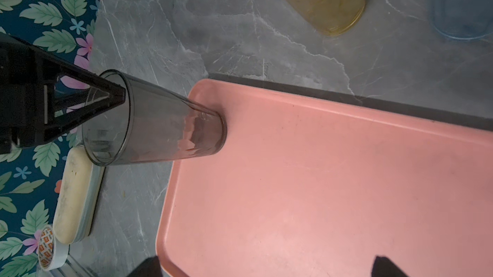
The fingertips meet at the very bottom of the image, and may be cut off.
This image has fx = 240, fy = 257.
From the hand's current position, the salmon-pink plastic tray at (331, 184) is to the right.
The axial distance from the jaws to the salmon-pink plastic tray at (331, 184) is 5.4 inches.
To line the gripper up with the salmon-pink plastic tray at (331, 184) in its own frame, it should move 2.9 inches to the right and 2.5 inches down.
